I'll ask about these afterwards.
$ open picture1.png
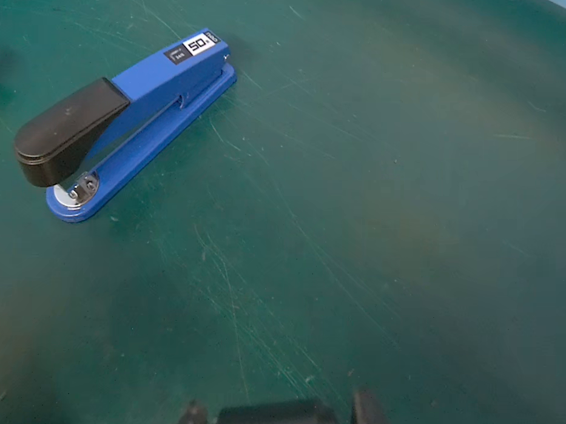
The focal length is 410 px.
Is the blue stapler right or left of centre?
left

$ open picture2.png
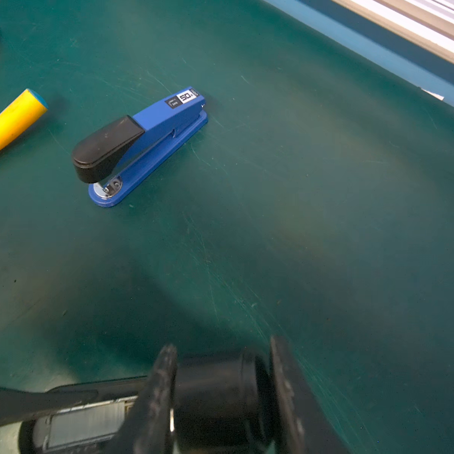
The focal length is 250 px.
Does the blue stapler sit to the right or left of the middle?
left

